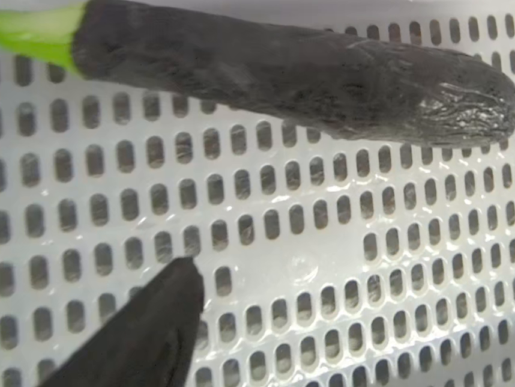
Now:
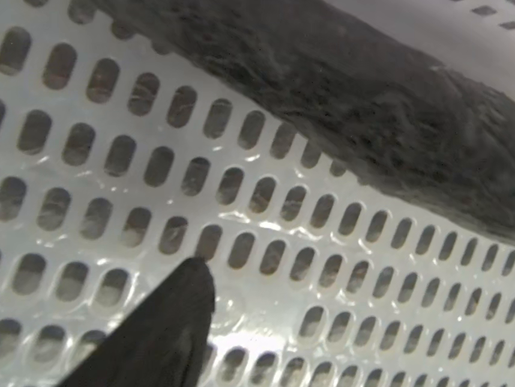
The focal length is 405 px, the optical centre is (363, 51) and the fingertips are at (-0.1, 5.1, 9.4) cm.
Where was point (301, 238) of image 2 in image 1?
[334, 191]
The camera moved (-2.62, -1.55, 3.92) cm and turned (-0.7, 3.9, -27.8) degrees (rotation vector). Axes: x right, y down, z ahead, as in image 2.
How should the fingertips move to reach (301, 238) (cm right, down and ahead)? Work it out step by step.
Match in image 1: (334, 191)
Lens distortion: small
Without the rotation = (334, 191) rotated by (0.7, -3.9, 27.8) degrees = (246, 151)
Shift in y = 151 - 238 = -87 px
Pixels from centre = 151 - 51 = 100 px
Depth = (focal length · move down - pixels from centre · move ahead) / shift = (405 · (-1.55) - 100 · 3.92) / (-87) = (-627.75 - 392) / (-87) = -1019.75 / (-87) = 11.7 cm
Right of the camera ≈ -1.8 cm
Down from the camera ≈ 5.0 cm
Offset = (right, down, depth) - fingertips = (-1.8, 5.0, 11.7) - (-0.1, 5.1, 9.4) = (-1.7, -0.1, 2.3) cm
Would closing now pinch that exact spot? no
